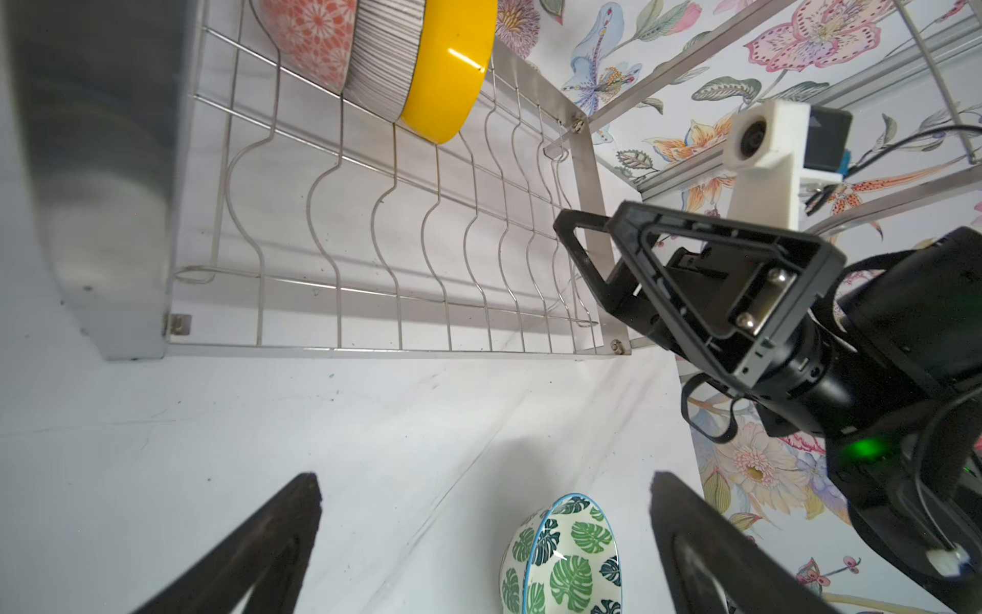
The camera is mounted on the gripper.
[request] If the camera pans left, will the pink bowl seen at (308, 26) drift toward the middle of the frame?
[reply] yes
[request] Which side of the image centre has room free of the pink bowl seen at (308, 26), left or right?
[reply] right
